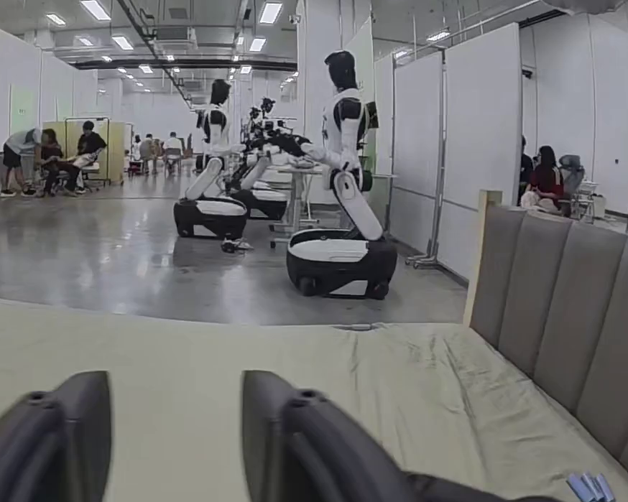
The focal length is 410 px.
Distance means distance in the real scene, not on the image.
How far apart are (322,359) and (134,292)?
188.7 centimetres

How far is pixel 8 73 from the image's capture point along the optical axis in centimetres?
542.9

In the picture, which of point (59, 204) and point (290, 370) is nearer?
point (290, 370)

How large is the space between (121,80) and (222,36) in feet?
8.141

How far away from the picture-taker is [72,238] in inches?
136.86

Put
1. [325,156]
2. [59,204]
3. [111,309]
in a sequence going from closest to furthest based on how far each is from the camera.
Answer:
1. [111,309]
2. [325,156]
3. [59,204]

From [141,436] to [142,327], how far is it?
1.427 ft

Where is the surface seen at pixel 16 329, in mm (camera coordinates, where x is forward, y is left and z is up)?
(788, 691, -212)

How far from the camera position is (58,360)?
2.341 ft

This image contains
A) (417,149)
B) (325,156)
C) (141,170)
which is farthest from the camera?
(141,170)

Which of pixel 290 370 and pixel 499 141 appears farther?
pixel 499 141

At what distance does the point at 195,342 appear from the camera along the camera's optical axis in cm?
92.7

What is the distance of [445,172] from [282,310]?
1.858 m

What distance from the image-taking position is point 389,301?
271.3 cm

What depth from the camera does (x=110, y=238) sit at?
3.690 meters

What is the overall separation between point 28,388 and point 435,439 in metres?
0.729

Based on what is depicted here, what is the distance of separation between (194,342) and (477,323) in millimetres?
769

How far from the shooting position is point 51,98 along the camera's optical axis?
6660 mm

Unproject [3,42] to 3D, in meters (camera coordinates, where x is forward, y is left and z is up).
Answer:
(5.068, 5.259, 3.762)

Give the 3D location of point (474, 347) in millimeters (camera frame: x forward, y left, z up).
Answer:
(1023, -426, -246)

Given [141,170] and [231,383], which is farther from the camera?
[141,170]

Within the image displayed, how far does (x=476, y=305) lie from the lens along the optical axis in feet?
3.738

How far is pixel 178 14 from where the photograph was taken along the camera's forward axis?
25.138 ft
